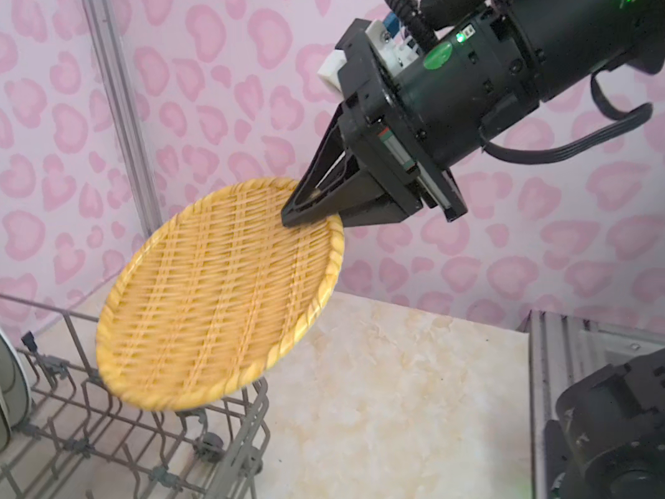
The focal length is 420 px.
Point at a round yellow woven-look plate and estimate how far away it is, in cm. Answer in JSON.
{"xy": [221, 290], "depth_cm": 28.4}
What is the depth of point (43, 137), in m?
0.649
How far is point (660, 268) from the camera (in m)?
0.563
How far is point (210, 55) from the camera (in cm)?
66.3
